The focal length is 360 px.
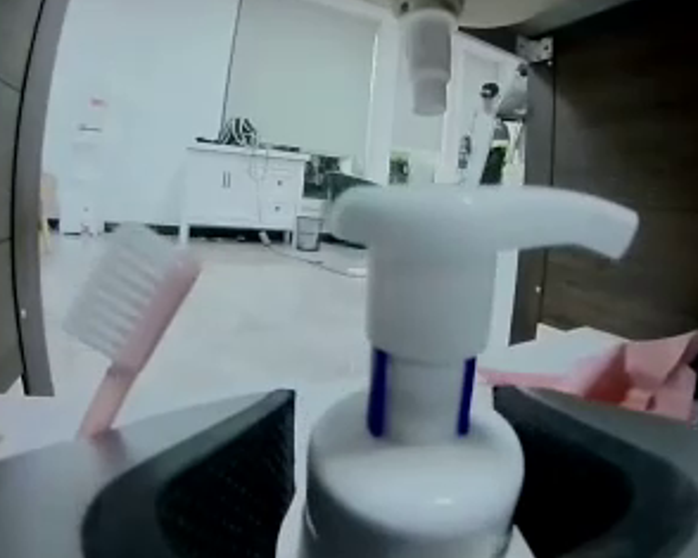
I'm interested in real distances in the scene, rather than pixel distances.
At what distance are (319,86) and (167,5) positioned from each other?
5.669 feet

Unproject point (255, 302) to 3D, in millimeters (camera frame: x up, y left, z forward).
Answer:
(-94, 358, 1374)

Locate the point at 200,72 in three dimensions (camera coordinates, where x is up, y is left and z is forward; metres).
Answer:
(1.898, 1.452, 2.942)

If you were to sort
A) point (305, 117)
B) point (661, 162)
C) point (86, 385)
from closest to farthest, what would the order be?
point (661, 162) < point (86, 385) < point (305, 117)

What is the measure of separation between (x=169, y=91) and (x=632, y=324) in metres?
3.659

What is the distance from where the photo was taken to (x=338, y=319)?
1.250 meters

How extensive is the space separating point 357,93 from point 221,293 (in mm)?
3047

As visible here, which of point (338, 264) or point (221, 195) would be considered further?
point (221, 195)

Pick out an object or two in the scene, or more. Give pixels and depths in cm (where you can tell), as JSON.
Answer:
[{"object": "white pump bottle", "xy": [409, 554]}, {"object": "pink cloth", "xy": [623, 369], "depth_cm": 30.5}, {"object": "pink toothbrush", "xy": [131, 314]}]

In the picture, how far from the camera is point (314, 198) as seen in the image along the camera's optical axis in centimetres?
368.0

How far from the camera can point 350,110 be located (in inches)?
142.34

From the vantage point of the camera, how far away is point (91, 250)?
2036 millimetres

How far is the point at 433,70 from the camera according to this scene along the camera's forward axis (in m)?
0.271

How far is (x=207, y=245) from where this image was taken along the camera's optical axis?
8.736 ft

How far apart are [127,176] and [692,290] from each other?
11.956 feet

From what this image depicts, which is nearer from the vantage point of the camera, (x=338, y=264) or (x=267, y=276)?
(x=267, y=276)

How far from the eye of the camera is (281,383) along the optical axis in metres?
0.794

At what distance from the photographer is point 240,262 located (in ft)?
7.068
